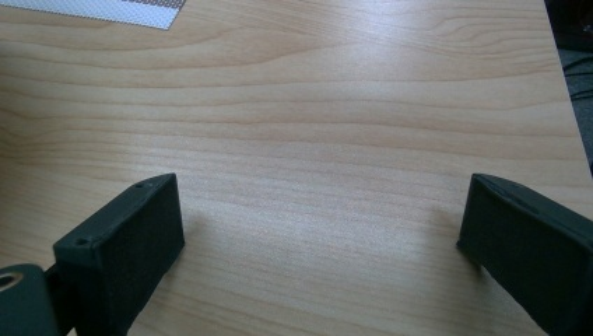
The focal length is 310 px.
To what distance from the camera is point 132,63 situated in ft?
0.45

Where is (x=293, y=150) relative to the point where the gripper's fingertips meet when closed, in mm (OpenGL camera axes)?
(-10, 13, -4)

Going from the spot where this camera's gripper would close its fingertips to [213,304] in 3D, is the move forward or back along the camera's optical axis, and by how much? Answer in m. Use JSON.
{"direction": "back", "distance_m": 0.020}

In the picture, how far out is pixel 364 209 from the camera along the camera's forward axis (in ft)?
0.35

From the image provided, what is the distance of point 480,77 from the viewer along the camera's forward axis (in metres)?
0.13

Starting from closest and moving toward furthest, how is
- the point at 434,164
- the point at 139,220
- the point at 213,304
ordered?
the point at 139,220 < the point at 213,304 < the point at 434,164

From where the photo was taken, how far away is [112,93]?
129mm

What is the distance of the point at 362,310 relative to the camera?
0.09 m

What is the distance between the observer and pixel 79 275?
0.06 m

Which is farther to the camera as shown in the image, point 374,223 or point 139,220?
point 374,223

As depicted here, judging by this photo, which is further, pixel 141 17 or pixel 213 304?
pixel 141 17

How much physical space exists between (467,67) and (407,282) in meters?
0.10

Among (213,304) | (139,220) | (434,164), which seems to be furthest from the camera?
(434,164)

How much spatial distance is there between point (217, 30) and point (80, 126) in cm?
7.4

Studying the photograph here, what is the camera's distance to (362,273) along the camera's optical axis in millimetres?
96

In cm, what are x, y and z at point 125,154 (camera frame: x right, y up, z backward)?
(-6.6, 0.5, -11.6)

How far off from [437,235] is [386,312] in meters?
0.03

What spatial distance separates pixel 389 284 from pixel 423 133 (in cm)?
5.9

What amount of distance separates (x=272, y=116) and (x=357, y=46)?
0.05 metres

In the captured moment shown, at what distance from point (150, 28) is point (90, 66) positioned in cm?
3.3

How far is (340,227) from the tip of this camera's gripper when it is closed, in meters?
0.02

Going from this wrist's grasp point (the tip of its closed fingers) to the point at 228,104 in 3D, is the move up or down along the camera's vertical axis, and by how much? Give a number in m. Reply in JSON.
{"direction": "up", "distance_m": 0.033}

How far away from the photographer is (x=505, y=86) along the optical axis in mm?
129

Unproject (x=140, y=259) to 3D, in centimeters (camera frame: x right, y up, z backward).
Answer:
(-3.5, -2.1, -6.7)

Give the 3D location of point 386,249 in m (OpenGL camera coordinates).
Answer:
(0.030, -0.027, -0.100)

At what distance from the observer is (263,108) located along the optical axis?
0.12 meters

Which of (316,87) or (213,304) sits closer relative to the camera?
(213,304)
